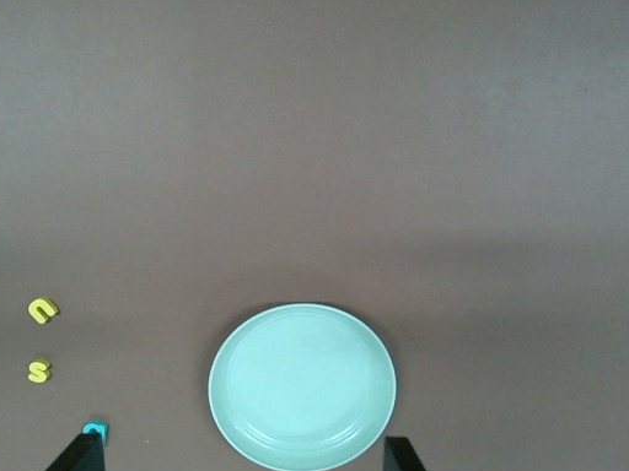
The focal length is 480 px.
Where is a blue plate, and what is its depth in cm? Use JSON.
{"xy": [302, 383], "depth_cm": 52.2}
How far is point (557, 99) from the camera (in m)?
0.450
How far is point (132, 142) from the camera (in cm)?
46.3
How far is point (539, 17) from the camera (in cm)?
43.3
